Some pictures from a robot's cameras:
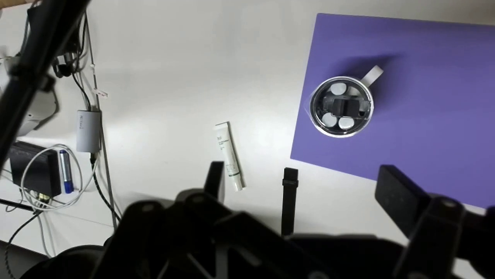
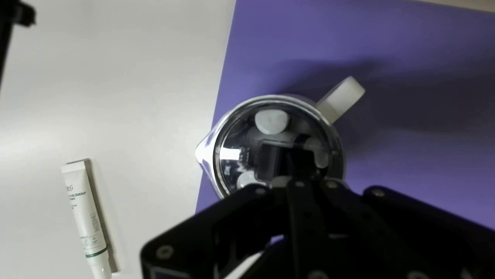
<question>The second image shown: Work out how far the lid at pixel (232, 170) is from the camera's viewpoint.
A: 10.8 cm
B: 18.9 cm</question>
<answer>B: 18.9 cm</answer>
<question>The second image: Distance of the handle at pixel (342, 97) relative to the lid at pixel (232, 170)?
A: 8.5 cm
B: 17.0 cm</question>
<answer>A: 8.5 cm</answer>
